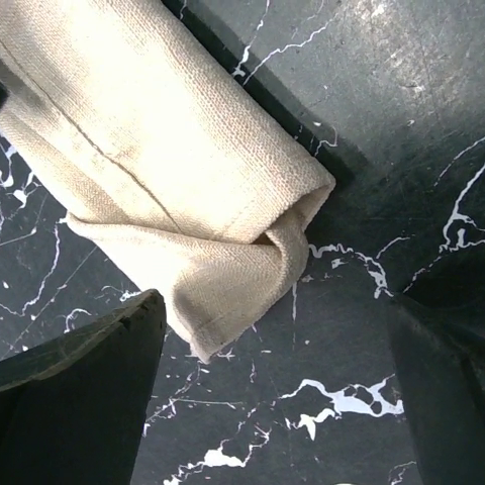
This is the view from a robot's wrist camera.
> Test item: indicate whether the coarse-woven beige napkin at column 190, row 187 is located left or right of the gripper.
Left
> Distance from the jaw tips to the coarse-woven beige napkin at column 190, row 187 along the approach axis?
2.6 cm
